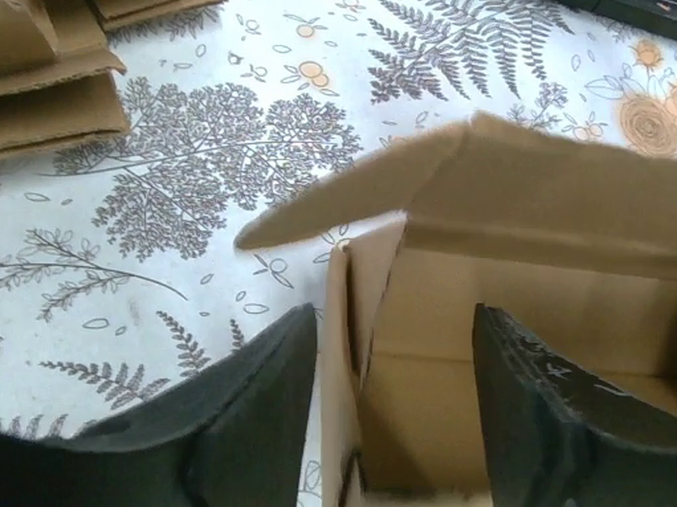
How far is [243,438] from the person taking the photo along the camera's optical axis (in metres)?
0.08

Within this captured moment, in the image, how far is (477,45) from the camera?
310 mm

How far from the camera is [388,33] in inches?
11.91

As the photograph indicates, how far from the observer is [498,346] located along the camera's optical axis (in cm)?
11.0

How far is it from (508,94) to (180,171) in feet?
0.57

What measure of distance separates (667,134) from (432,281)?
0.19m

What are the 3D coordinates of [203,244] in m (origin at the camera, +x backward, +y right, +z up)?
(-0.247, -0.056, 0.004)

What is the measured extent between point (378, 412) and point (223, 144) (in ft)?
0.45

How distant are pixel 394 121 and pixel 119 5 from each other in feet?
0.43

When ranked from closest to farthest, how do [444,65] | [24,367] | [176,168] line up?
[24,367], [176,168], [444,65]

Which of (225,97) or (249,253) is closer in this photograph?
(249,253)

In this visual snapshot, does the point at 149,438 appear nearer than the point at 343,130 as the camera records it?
Yes

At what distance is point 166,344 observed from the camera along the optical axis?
9.07 inches

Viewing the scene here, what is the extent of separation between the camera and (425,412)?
0.22m

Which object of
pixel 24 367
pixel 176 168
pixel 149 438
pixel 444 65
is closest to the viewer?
pixel 149 438

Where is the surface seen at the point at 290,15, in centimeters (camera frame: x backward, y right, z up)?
(-29.7, -2.4, 12.3)

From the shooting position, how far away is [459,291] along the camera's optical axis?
224 mm

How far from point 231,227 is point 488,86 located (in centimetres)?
15.7

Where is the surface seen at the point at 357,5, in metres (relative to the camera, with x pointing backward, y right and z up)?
(-0.306, 0.010, 0.134)

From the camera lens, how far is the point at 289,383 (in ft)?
0.37

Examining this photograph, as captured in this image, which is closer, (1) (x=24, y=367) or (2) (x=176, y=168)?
(1) (x=24, y=367)

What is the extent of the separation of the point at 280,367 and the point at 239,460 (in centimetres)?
2.5

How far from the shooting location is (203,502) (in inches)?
2.64
